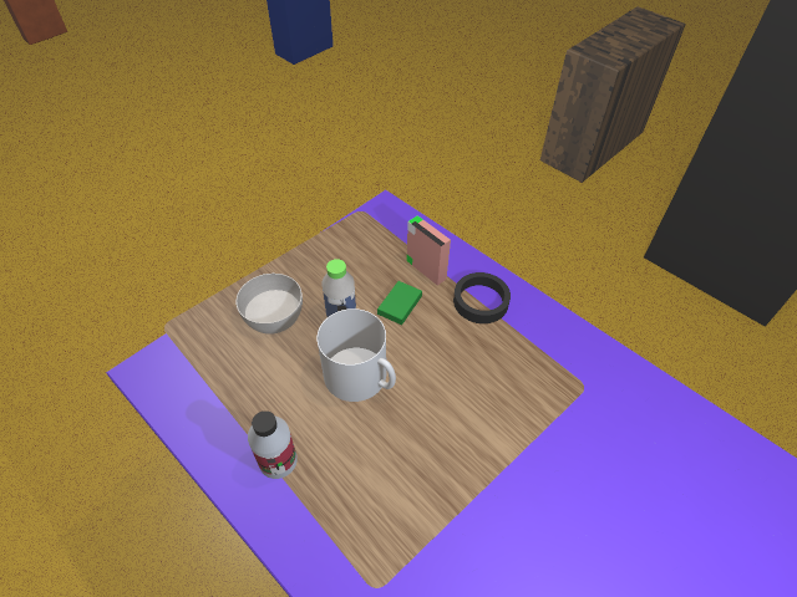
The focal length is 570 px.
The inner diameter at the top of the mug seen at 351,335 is 3.8 inches.
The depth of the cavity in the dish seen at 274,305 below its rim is 1.4 inches.
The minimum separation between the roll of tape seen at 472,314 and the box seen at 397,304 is 2.2 inches.
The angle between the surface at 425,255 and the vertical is 0 degrees.
